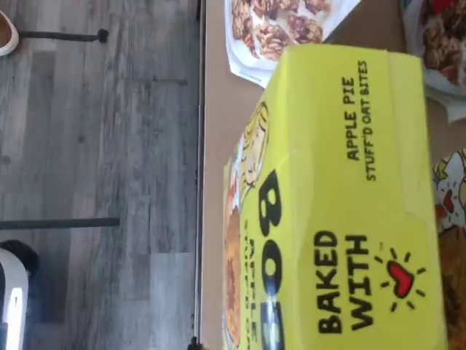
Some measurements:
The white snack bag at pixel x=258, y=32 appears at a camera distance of 25.8 centimeters.
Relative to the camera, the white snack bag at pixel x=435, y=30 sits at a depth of 28.9 centimeters.
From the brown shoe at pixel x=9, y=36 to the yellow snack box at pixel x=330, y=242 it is 113.7 centimeters.
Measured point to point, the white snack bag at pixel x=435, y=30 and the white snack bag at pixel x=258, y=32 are 12.2 centimeters apart.
